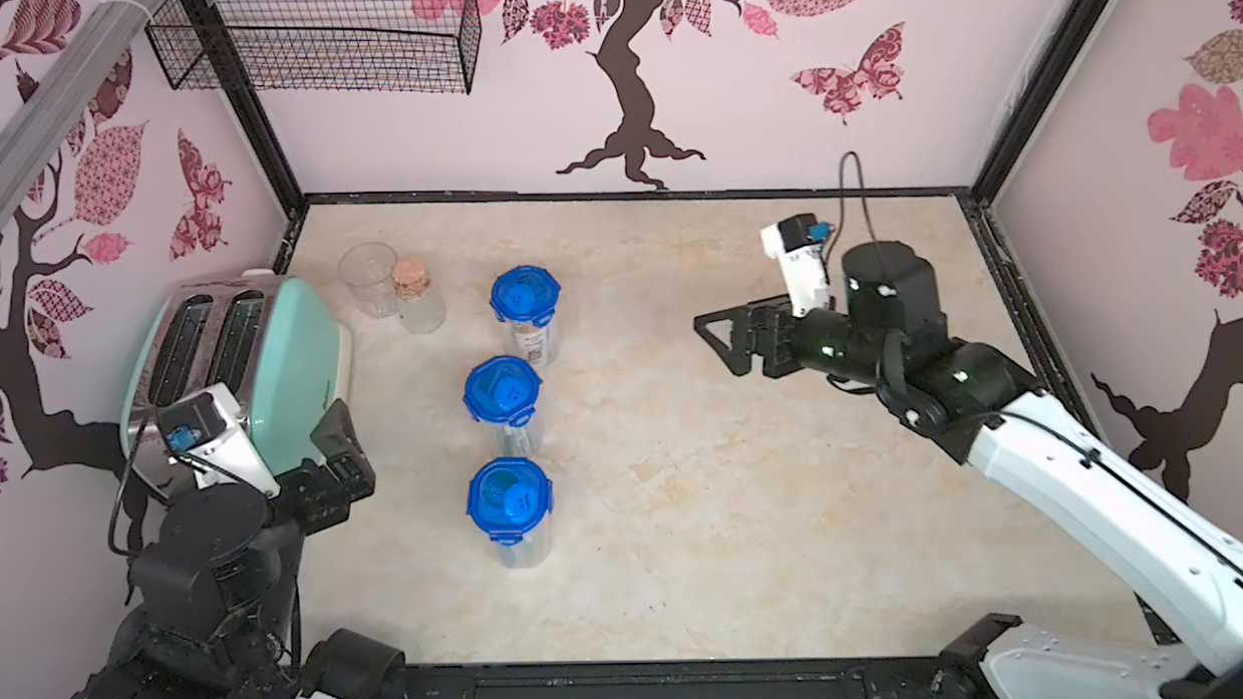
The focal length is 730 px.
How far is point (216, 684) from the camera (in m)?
0.443
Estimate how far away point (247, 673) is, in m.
0.432
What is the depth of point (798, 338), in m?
0.663
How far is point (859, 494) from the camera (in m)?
0.915
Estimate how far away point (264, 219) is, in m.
1.207
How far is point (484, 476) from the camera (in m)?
0.773
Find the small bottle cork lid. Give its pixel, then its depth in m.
(411, 278), 0.993 m
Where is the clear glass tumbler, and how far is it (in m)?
(368, 269), 1.088 m
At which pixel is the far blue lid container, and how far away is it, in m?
(528, 299), 0.927 m
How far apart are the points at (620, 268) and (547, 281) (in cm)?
22.4
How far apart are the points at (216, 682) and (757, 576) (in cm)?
59.7
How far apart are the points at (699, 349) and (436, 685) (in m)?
0.534
